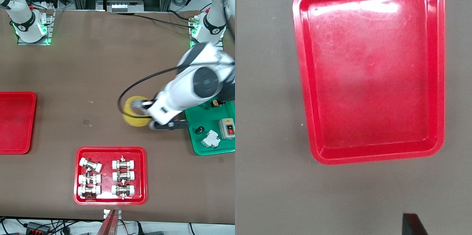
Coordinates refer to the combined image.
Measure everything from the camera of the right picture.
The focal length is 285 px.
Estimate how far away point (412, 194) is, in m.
0.619
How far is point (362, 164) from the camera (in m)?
0.600
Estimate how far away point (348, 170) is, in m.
0.604
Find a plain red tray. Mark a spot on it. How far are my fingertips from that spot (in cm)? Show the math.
Where the fingertips would meet: pixel (321, 219), depth ≈ 16.4 cm
Plain red tray: pixel (371, 78), depth ≈ 54.9 cm
Ahead = object depth − fingertip depth = 54.9 − 16.4 = 38.5 cm
Right of the fingertips ≈ 7.2 cm
Down from the fingertips ≈ -13.2 cm
Straight-line distance = √(ahead² + right² + down²) = √(38.5² + 7.2² + (-13.2)²) = 41.3 cm
